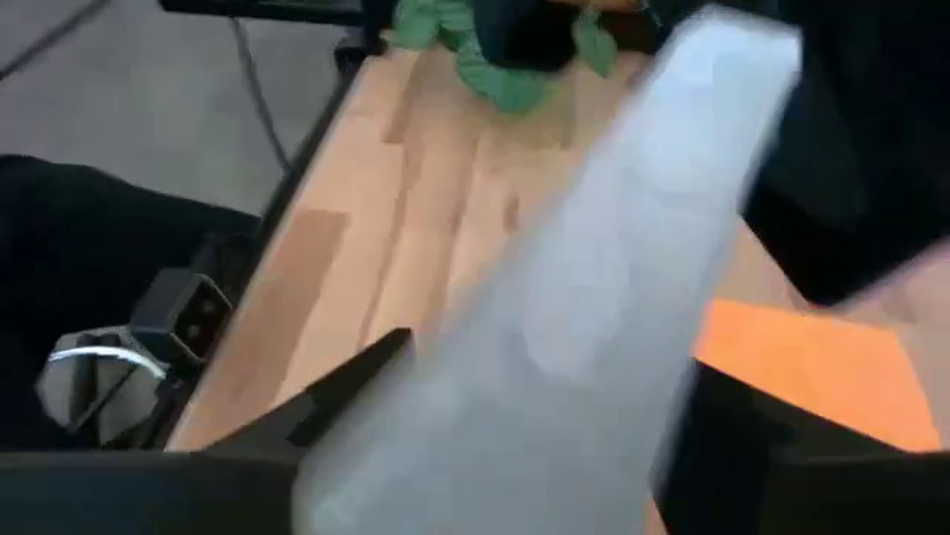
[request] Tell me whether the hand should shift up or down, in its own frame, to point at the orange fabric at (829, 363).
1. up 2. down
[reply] 2. down
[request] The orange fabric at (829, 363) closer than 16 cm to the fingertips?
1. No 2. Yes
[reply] 1. No
